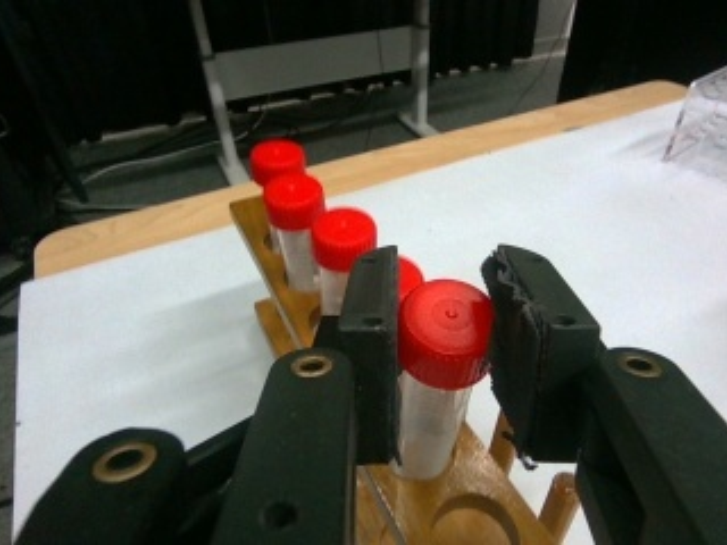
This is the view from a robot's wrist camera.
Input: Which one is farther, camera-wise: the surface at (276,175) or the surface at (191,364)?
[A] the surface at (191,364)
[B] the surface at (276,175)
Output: [A] the surface at (191,364)
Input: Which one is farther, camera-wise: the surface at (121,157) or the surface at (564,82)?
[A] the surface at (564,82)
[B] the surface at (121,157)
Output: [B] the surface at (121,157)
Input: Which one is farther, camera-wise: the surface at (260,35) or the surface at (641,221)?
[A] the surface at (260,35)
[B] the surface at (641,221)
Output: [A] the surface at (260,35)
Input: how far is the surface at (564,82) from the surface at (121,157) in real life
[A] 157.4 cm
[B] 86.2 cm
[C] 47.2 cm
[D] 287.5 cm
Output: [A] 157.4 cm
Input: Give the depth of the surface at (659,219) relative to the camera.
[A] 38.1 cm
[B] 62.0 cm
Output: [A] 38.1 cm
